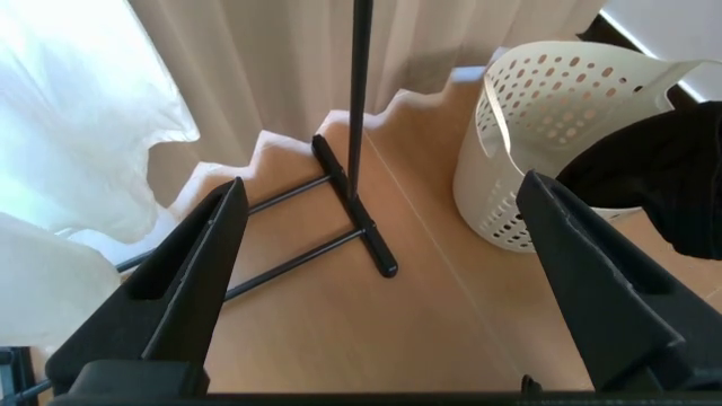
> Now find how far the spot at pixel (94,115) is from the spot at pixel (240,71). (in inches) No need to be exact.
About 14 in apart.
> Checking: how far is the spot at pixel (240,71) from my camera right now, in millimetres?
Close to 751 mm.
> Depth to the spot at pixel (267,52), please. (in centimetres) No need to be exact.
I'd estimate 71 cm.
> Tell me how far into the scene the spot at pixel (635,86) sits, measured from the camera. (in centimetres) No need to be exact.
Depth: 75 cm.
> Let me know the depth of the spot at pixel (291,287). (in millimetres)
821 mm.
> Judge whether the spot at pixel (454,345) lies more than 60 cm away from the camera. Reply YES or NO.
YES.
